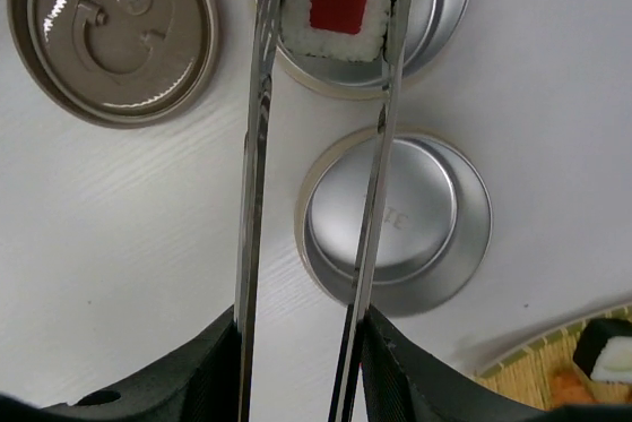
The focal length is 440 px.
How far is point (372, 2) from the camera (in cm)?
15.7
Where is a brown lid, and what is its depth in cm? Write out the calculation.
Pixel: (121, 46)
Edges: (18, 50), (215, 50)
Size in pixels = 215 - 18 = 197 px
Actual size ≈ 11.2 cm
Depth = focal length * actual size / size in pixels = 440 * 11.2 / 197 = 25.0 cm
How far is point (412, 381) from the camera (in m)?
0.085
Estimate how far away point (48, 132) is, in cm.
27.7
